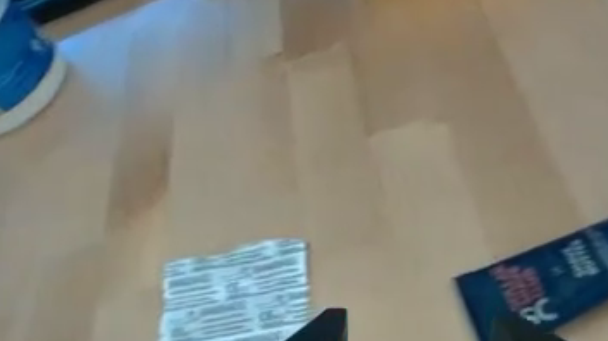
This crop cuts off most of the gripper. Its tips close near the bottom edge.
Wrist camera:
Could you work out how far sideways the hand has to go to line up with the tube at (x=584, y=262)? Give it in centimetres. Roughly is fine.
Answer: In the left-right direction, the tube at (x=584, y=262) is displaced from the claw by 8 cm right.
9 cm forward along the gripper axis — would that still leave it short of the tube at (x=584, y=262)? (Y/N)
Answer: Y.
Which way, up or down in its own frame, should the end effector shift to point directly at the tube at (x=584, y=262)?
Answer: For pointing at the tube at (x=584, y=262), the required vertical shift in gripper coordinates is down.
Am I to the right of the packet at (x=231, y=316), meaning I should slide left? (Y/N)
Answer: Y.
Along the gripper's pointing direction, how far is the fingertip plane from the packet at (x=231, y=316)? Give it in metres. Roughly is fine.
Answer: Along the tool axis, the packet at (x=231, y=316) sits beyond the tool tip by 0.17 m.
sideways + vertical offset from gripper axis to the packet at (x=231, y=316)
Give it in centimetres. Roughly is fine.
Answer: To center the packet at (x=231, y=316) on the tool axis, the gripper moves 8 cm left and 9 cm down.
